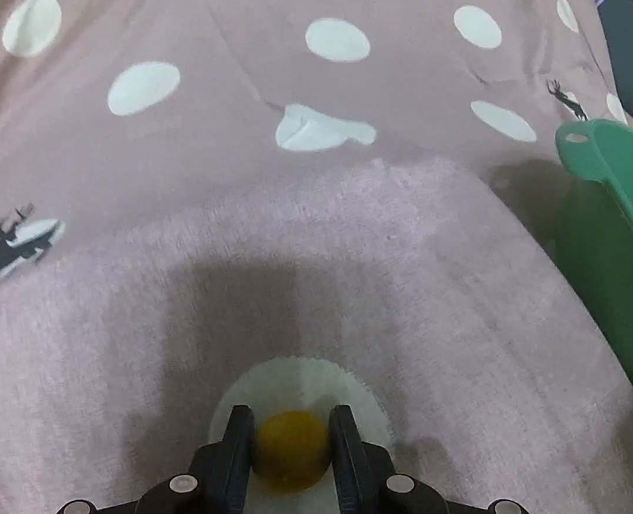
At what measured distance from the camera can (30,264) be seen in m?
0.122

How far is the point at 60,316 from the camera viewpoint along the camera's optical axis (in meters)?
0.115

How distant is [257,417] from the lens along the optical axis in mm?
116

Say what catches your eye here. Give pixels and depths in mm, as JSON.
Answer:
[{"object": "yellow fruit", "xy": [292, 450], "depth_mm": 95}]

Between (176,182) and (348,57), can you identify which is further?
(348,57)

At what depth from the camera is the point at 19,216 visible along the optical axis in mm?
181

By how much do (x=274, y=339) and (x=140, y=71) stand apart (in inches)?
11.38

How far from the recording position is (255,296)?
0.448ft

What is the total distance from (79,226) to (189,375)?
0.396ft

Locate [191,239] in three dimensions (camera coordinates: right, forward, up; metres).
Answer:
(-0.049, 0.138, 0.008)

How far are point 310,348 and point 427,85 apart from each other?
299mm

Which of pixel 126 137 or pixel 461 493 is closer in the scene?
pixel 461 493

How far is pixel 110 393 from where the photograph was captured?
4.30 inches

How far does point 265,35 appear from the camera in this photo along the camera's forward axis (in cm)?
31.2

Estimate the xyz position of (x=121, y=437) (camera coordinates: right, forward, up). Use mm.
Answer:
(-69, 102, -62)

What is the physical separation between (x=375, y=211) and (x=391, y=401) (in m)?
0.081

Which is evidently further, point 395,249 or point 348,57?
point 348,57

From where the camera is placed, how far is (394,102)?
0.925ft
